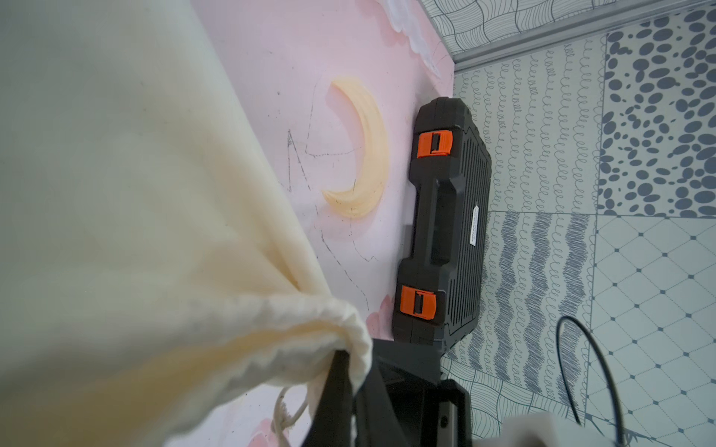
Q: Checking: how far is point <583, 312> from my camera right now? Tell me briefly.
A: Relative to the camera, point <583, 312> sits at a depth of 48.6 cm.
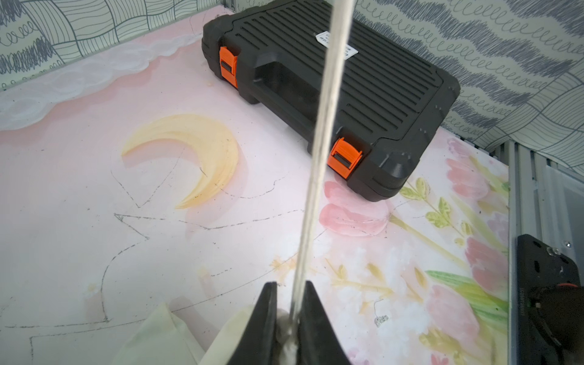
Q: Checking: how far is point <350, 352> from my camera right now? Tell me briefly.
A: Relative to the camera, point <350, 352> sits at a depth of 20.4 cm.
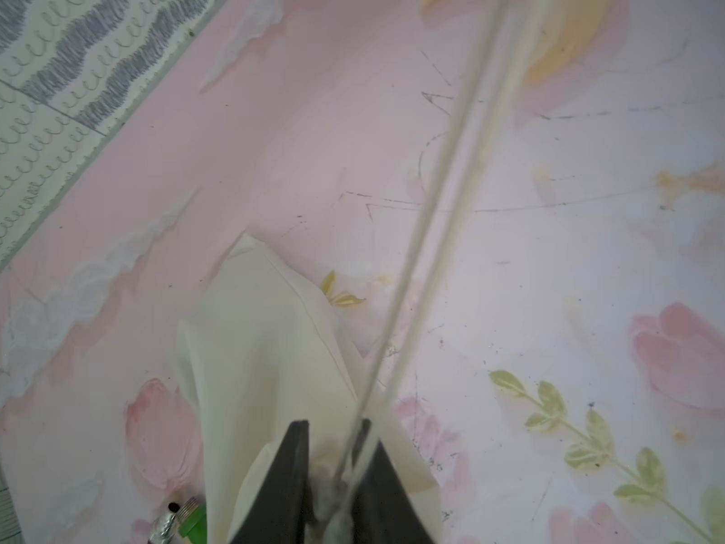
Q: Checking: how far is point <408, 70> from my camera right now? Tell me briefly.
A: Relative to the camera, point <408, 70> sits at a depth of 29.4 cm.
